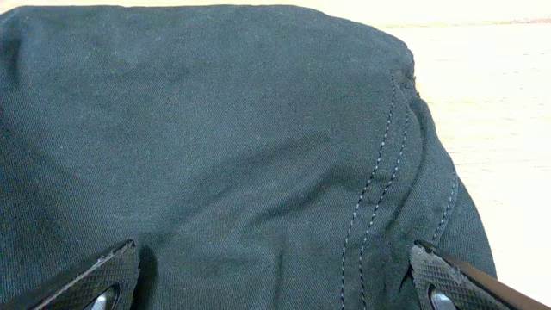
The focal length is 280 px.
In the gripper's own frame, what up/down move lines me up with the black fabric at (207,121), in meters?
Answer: Up 0.028m.
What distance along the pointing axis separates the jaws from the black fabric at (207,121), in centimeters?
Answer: 5.5cm.
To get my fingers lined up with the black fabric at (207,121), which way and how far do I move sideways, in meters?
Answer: Left 0.032m.
